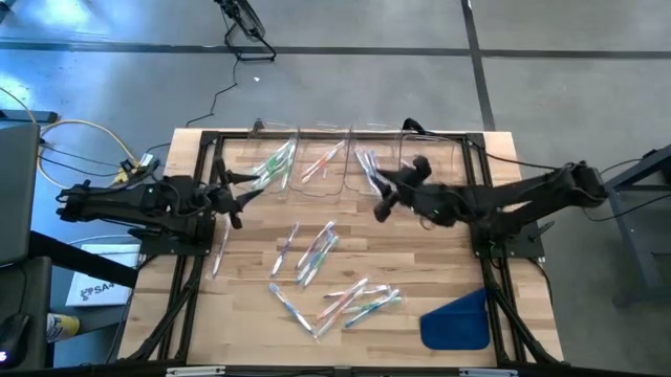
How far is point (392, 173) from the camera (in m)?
0.809
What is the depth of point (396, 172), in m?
0.806
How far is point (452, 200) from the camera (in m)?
0.666
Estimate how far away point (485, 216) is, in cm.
71.5
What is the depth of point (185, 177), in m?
0.708
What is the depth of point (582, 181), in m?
0.698
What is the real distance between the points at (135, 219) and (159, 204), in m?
0.202
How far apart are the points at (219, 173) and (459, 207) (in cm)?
53.7
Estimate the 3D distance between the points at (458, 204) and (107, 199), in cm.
77.9
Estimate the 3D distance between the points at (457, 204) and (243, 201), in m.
0.496
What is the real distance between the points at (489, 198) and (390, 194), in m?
0.210
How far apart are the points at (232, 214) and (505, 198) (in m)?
0.627
